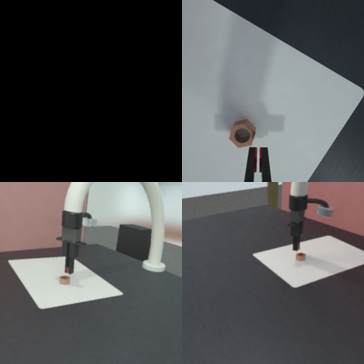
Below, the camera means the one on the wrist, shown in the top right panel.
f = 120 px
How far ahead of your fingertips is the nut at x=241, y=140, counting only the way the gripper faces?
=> About 0.033 m.
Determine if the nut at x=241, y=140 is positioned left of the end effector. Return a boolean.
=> true
